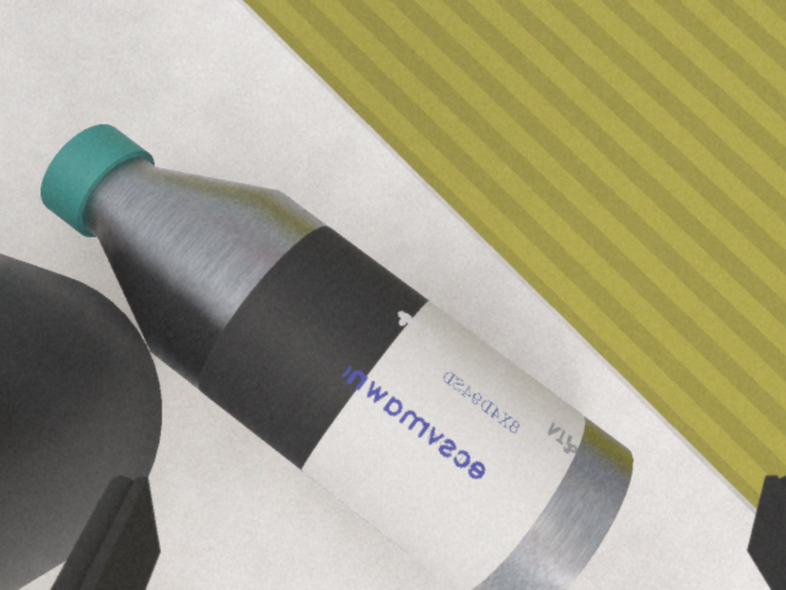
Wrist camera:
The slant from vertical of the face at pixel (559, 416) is 34 degrees.
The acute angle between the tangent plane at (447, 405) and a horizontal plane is 19 degrees.
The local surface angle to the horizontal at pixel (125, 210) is 25 degrees.
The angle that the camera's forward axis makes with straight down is 6 degrees.
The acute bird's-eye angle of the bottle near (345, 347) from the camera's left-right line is 37 degrees.
